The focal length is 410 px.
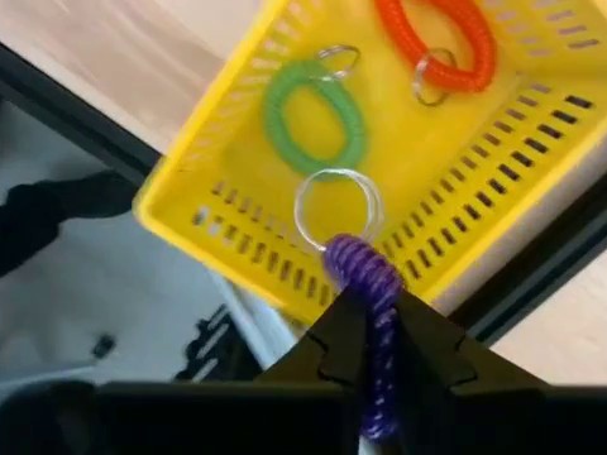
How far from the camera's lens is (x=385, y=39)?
0.556ft

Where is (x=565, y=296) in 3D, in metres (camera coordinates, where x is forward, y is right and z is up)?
(0.226, 0.151, -0.040)

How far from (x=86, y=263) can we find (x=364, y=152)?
1187 mm

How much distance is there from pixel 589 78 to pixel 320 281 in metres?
0.130

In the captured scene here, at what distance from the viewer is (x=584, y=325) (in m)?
0.233

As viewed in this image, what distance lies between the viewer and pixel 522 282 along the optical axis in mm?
199

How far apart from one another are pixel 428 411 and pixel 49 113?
0.195 m

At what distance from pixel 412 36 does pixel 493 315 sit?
142 mm

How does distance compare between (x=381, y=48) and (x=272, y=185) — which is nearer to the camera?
(x=381, y=48)

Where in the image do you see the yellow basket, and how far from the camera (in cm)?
[562,89], 15.3 cm

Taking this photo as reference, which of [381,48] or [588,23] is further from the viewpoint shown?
[381,48]

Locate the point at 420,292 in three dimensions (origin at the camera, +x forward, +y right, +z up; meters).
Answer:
(0.160, 0.046, -0.026)

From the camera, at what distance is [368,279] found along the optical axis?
9.5cm

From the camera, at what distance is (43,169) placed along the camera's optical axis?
43.60 inches

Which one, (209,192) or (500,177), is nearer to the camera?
(500,177)

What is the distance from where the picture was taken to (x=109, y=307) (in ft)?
4.109

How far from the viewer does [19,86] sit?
18.4 cm

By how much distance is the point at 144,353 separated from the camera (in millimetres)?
1326
